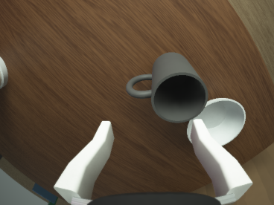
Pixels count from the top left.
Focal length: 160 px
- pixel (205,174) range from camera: 0.412 m
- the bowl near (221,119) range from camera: 0.300 m
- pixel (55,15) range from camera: 0.228 m
